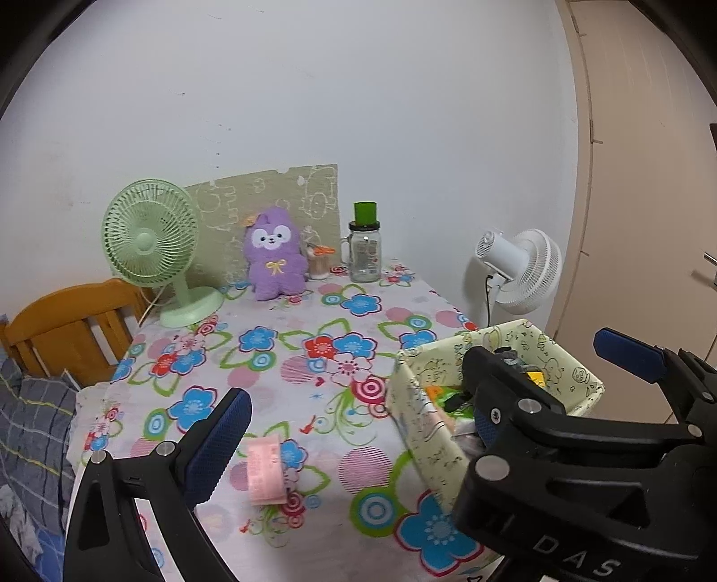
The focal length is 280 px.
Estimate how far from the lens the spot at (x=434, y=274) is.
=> 0.890 meters.
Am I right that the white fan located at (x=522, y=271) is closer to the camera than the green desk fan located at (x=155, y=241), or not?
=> No.
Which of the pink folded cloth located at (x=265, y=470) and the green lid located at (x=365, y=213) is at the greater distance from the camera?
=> The green lid.
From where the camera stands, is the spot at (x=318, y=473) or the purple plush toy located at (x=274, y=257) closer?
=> The spot at (x=318, y=473).
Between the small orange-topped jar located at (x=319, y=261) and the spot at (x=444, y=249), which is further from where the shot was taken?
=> The spot at (x=444, y=249).
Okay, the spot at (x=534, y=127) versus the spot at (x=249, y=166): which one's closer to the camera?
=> The spot at (x=249, y=166).
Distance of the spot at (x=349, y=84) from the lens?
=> 0.530 meters.
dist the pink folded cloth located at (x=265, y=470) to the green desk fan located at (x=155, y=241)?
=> 0.422 meters.
